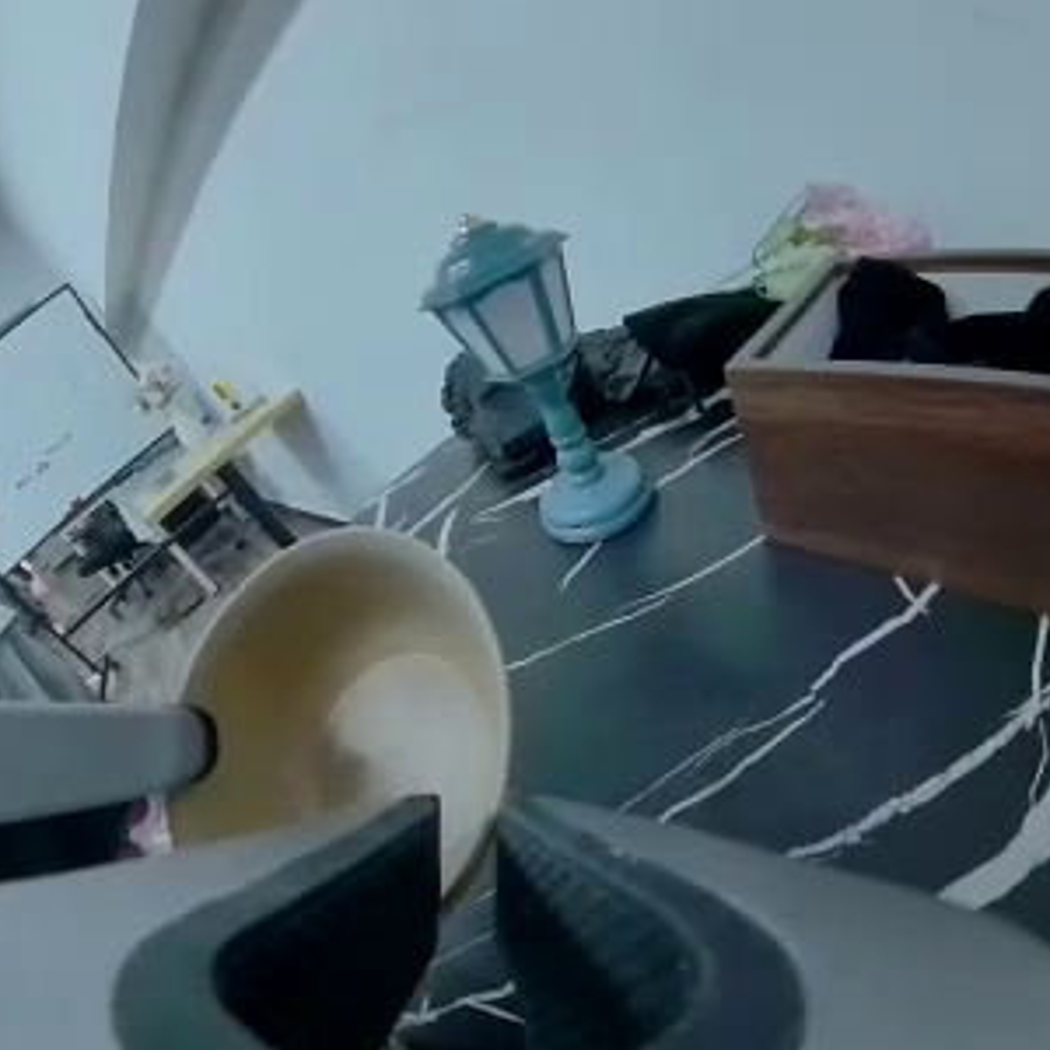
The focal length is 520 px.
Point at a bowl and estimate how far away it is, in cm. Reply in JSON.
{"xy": [348, 677], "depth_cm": 15.8}
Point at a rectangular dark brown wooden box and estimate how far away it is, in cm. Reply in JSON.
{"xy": [883, 477], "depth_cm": 16.8}
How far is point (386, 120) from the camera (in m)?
0.63
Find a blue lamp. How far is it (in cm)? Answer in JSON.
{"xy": [505, 285], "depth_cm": 23.2}
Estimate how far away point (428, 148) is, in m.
0.63
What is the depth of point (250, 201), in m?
0.99
